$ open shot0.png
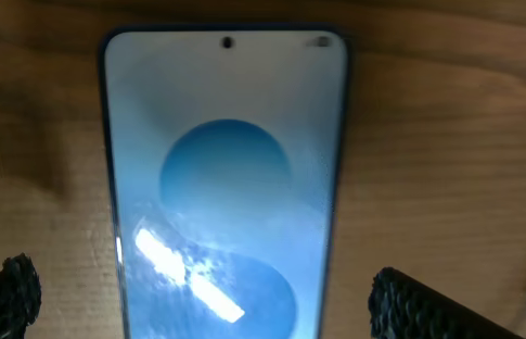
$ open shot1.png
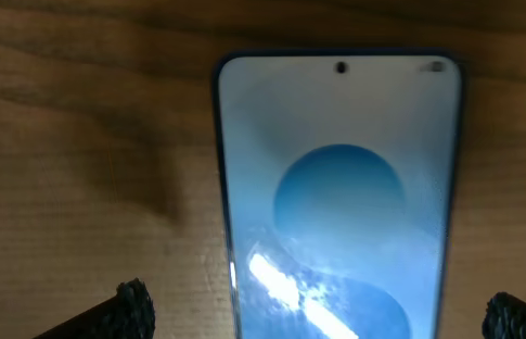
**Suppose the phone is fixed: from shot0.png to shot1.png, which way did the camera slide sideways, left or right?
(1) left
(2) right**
1

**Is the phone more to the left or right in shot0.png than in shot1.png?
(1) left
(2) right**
1

